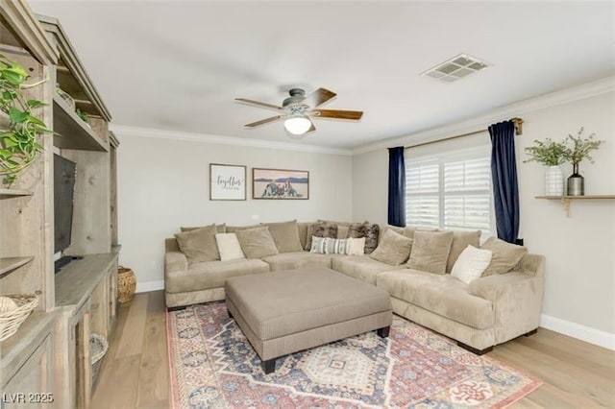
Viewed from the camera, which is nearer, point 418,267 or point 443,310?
point 443,310

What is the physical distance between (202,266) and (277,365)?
1935 millimetres

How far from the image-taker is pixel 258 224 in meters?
5.15

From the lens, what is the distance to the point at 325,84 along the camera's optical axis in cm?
272

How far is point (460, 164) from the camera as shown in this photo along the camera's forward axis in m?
4.08

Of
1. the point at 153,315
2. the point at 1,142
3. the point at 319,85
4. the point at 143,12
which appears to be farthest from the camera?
the point at 153,315

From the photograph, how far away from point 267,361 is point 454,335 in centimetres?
173

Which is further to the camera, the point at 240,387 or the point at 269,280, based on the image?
the point at 269,280

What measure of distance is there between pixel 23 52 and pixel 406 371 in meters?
3.01

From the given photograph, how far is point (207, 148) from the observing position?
477 centimetres

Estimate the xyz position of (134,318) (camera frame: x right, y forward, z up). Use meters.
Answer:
(-1.97, 3.30, -1.29)

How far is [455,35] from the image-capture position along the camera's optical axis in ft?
6.32

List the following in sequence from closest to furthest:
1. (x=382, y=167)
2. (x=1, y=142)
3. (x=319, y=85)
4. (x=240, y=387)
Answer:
(x=1, y=142), (x=240, y=387), (x=319, y=85), (x=382, y=167)

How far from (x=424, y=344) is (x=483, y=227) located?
6.33ft

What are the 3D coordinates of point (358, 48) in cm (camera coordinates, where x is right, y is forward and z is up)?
(37, 208, 112)

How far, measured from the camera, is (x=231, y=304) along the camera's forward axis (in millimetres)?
3037

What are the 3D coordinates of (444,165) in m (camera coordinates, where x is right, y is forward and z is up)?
(2.04, 4.32, 0.58)

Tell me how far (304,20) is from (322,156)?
4126 mm

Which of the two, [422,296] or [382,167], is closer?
[422,296]

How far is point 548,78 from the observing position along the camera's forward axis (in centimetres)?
263

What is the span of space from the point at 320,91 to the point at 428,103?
160cm

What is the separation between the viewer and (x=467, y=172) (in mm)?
3986

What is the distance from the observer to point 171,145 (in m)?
4.52
